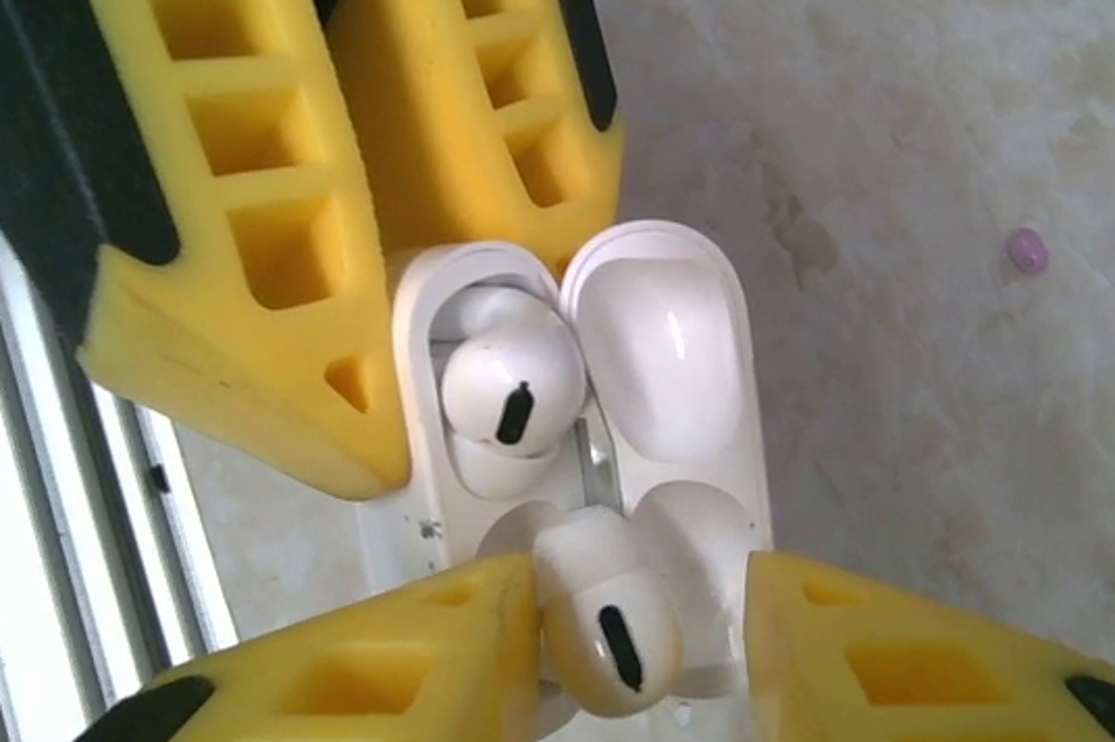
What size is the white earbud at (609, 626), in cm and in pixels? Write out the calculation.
True span ~ 2.2 cm
Edge pixels: (569, 516), (640, 711)
Apparent span = sqrt((640 - 569)**2 + (711 - 516)**2) = 208 px
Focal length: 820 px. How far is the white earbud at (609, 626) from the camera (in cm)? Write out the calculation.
Depth = focal length * true span / apparent span = 820 * 2.2 / 208 = 8.7 cm
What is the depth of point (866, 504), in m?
0.36
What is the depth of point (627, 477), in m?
0.10
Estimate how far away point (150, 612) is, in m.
0.29
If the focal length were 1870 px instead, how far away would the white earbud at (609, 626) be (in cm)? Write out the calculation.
Depth = focal length * true span / apparent span = 1870 * 2.2 / 208 = 19.8 cm
